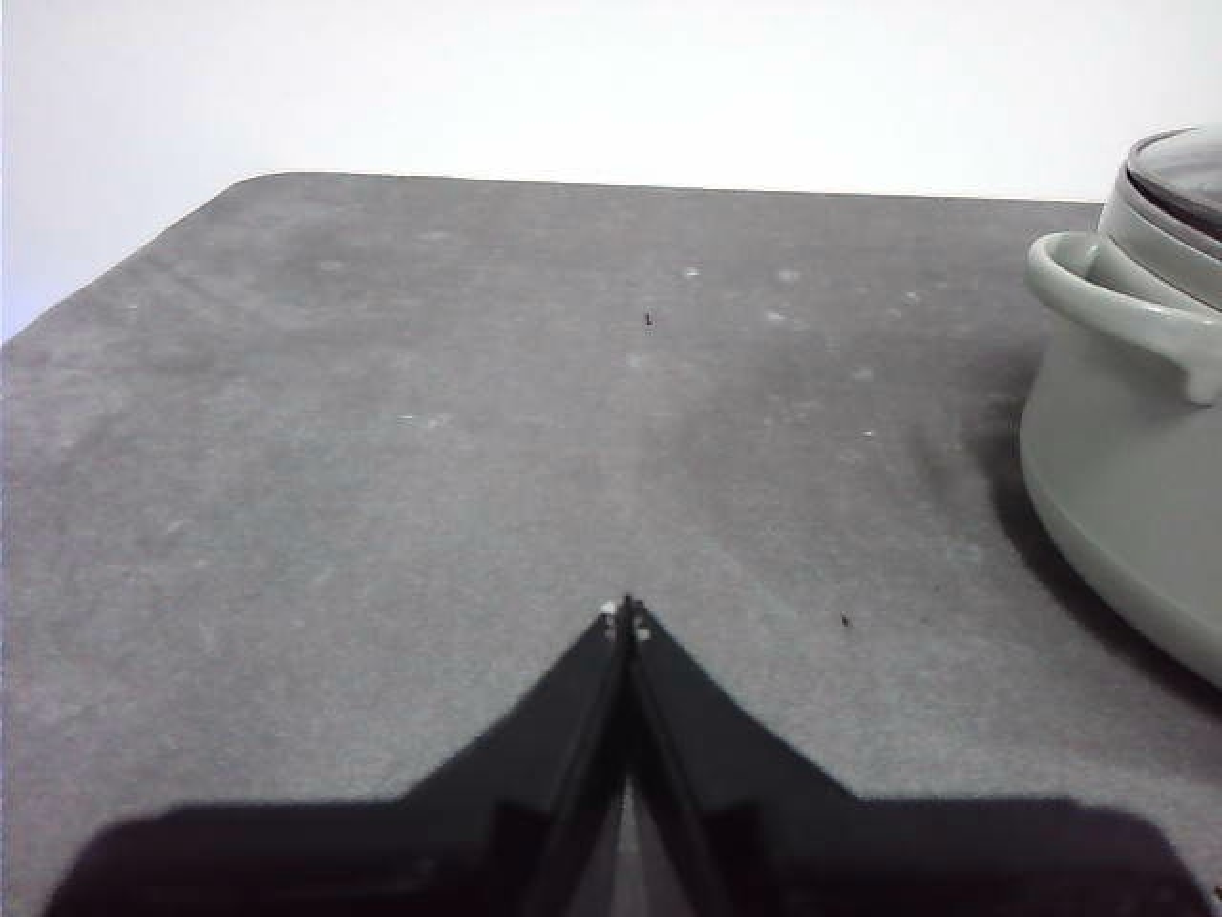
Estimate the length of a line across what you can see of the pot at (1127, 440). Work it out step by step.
True span ≈ 15.0 cm
Edges: (1119, 167), (1119, 616)
Span in the image = 616 - 167 = 449 px
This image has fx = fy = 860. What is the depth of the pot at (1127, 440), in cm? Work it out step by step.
Distance from the camera = focal length · true span / span in the image = 860 · 15.0 / 449 = 28.7 cm
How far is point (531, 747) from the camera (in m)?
0.088
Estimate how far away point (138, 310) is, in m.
0.496
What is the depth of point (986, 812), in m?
0.056
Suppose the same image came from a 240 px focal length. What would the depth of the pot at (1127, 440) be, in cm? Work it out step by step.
Distance from the camera = focal length · true span / span in the image = 240 · 15.0 / 449 = 8.0 cm
